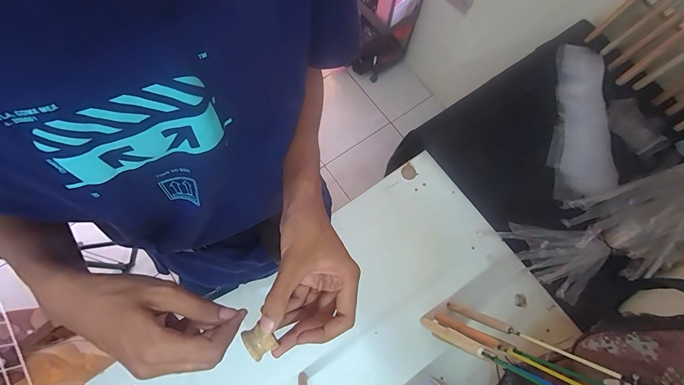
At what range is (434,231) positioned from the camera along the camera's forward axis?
2.225 feet

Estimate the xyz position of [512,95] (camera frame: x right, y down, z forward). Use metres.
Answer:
(0.411, -0.234, 0.747)

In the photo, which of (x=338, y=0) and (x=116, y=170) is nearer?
(x=116, y=170)

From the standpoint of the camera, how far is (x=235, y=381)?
569 millimetres

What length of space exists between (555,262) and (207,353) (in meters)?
0.67

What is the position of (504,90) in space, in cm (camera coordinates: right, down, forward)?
(39.5, -24.7, 75.2)

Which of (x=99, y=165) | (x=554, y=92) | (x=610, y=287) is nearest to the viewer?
(x=99, y=165)

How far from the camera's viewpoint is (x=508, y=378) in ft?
1.57

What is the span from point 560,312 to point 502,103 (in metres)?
0.48

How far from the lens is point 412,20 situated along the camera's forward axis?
1327 mm

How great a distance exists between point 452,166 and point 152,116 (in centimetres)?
62.9

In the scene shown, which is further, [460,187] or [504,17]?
[504,17]

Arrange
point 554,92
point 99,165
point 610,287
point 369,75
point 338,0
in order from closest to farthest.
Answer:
1. point 99,165
2. point 338,0
3. point 610,287
4. point 554,92
5. point 369,75

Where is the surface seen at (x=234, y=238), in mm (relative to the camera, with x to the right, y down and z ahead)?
(-142, 61, 410)

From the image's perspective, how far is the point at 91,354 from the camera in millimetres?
1010

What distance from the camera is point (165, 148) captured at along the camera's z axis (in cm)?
24.6

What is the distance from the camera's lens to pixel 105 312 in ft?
0.78

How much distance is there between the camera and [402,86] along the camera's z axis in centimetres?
181.8

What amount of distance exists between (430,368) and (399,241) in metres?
0.25

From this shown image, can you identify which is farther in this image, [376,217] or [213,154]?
[376,217]

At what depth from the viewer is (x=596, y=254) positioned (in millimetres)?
615

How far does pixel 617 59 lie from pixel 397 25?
76.5 centimetres

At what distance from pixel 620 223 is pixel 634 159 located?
0.16 m
